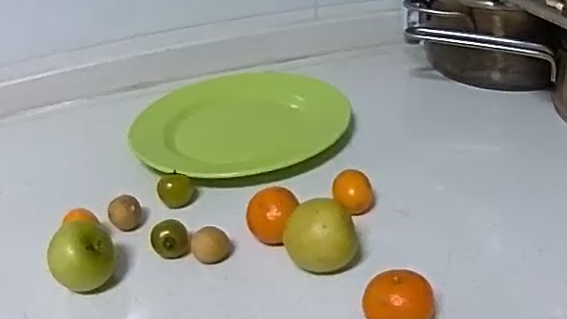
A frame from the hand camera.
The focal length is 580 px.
In the camera's image, would moving the green apple at x=78, y=257 straight to the right head it toward the big yellow-green fruit at x=318, y=232?
Answer: yes
If the green apple at x=78, y=257 were shoved straight away from the big yellow-green fruit at x=318, y=232, which way would it slide in the camera's view, left or right?
Answer: left
